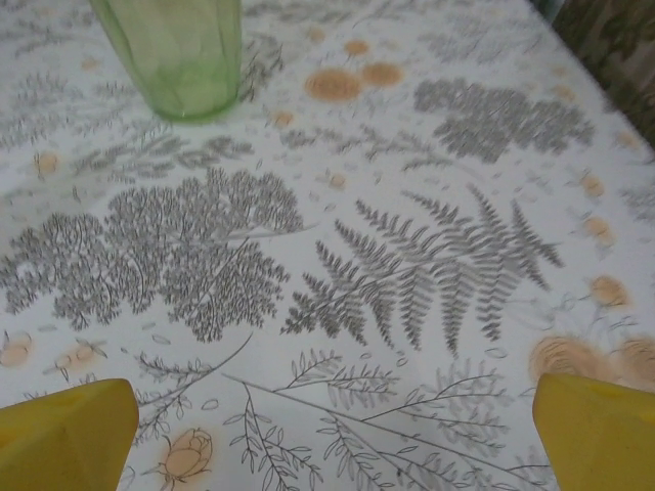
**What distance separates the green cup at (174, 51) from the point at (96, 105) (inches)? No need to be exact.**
approx. 4 in

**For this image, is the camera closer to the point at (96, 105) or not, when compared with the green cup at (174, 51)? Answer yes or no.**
no

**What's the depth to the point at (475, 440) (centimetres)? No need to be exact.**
approx. 17 cm

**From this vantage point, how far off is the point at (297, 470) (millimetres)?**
approx. 159 mm

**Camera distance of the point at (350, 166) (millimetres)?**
approx. 252 mm

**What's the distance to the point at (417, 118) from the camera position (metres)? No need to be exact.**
approx. 0.28 m

